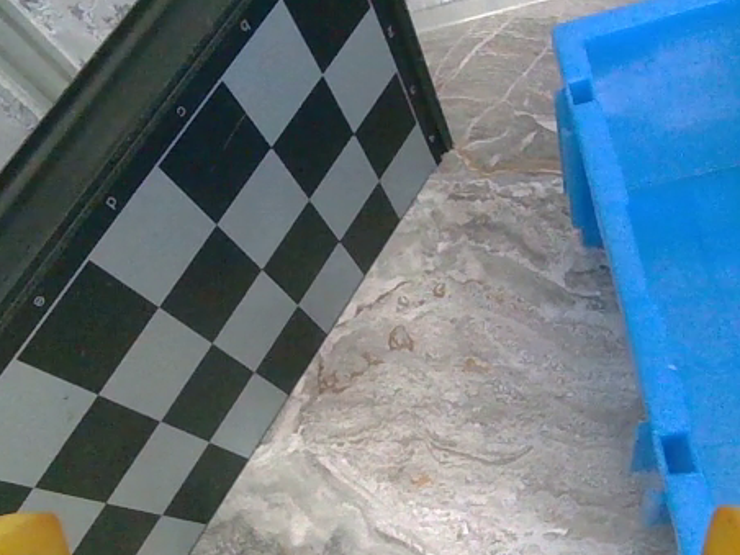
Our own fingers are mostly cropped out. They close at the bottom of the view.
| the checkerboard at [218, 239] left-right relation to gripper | Left |
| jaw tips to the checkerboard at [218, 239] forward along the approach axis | 7.0 inches |
